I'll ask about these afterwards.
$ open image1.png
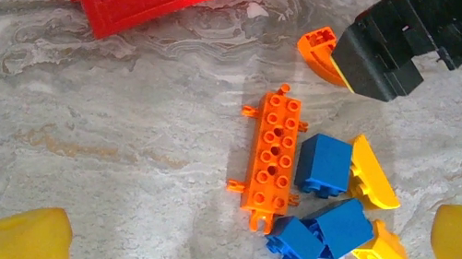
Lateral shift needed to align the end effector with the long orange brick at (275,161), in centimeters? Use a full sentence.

The side offset from the fingertips to the long orange brick at (275,161) works out to 2.1 cm right.

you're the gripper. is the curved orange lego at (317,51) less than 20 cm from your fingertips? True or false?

false

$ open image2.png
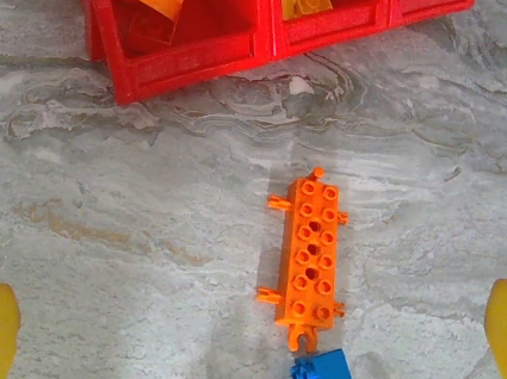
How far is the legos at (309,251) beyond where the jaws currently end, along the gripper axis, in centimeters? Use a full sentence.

The axial distance from the jaws to the legos at (309,251) is 17.7 cm.

